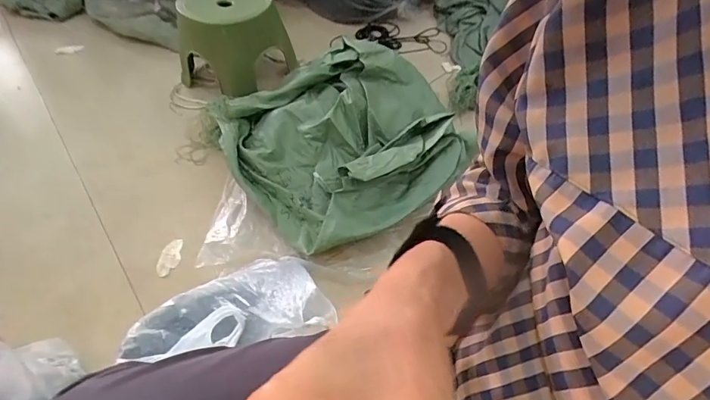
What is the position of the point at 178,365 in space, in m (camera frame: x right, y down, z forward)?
(-0.139, 0.130, 0.340)

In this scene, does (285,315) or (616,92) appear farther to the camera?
(285,315)

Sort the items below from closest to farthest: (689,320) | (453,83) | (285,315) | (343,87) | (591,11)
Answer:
1. (689,320)
2. (591,11)
3. (285,315)
4. (343,87)
5. (453,83)

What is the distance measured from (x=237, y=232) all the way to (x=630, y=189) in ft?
2.507

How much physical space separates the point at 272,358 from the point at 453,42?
4.074 feet

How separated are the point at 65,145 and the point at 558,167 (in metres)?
1.275

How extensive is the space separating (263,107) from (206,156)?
0.198 m

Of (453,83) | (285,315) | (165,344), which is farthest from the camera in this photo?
(453,83)

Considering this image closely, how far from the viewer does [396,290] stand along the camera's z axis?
7.52 inches

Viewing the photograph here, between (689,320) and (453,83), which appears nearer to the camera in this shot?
(689,320)

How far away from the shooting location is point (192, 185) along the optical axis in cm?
104.4

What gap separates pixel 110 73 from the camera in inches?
51.29

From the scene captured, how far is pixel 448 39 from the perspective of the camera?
4.475 ft

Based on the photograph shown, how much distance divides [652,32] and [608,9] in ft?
0.067

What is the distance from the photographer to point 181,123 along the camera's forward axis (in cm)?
116.6

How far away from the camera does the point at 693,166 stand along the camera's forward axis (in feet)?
0.575

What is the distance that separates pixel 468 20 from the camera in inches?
52.32

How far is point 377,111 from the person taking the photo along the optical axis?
3.307 ft

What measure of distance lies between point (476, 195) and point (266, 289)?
1.493ft

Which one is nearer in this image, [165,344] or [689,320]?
[689,320]

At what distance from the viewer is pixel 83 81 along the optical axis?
130.7 centimetres

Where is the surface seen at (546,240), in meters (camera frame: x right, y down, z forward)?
(0.116, 0.024, 0.260)

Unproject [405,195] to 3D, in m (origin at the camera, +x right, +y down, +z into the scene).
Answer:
(0.107, -0.010, 0.920)
